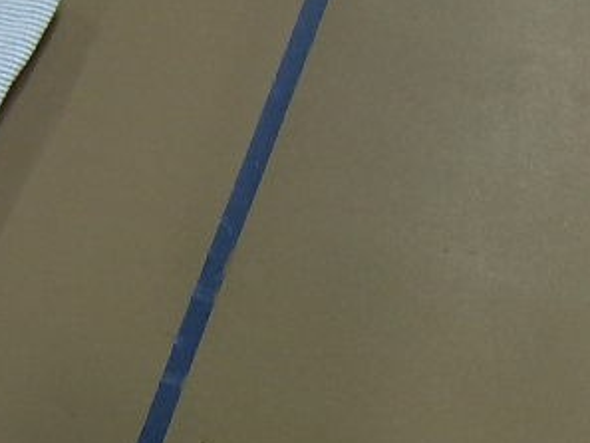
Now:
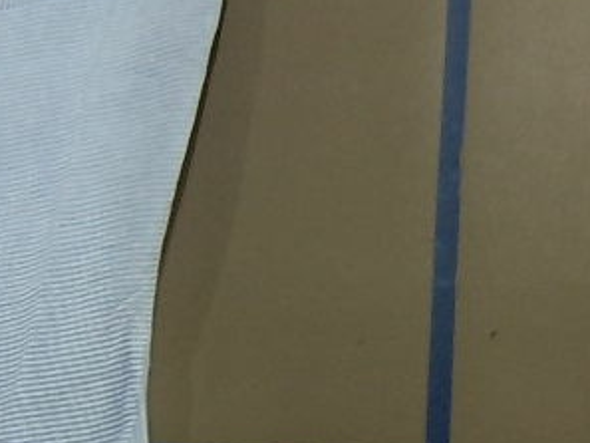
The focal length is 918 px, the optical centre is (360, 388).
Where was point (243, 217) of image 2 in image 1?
out of view
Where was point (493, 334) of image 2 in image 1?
out of view
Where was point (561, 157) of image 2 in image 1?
[320, 293]
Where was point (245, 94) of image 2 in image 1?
[37, 135]
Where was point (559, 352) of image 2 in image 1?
out of view
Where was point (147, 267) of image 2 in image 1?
out of view
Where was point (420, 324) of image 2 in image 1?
[135, 415]
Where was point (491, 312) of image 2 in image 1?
[207, 423]
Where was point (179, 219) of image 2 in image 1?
out of view
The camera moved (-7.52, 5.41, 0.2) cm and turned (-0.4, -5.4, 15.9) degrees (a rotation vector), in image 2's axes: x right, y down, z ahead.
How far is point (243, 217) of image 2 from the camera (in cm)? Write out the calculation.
Match in image 1: out of view, so can't triangulate
Estimated depth ≈ 39.3 cm
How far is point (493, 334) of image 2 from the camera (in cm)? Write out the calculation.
Match in image 1: out of view, so can't triangulate
Estimated depth ≈ 37.5 cm
